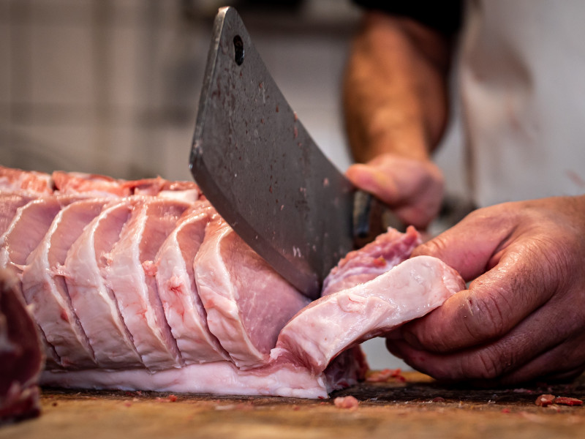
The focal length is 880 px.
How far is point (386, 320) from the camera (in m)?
0.69
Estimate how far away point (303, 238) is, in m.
0.75
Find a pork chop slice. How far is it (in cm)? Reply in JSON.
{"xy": [365, 312], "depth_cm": 67.9}
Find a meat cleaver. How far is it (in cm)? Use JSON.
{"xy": [270, 167], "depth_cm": 70.4}
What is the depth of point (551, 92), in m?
1.02
